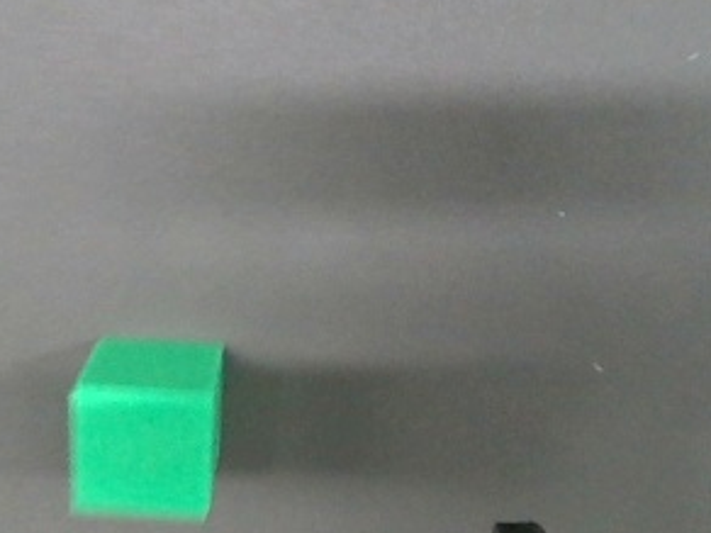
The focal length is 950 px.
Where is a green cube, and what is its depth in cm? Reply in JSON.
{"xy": [149, 431], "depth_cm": 23.2}
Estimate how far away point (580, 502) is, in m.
0.275
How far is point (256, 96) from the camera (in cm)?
24.7
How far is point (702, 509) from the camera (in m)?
0.275
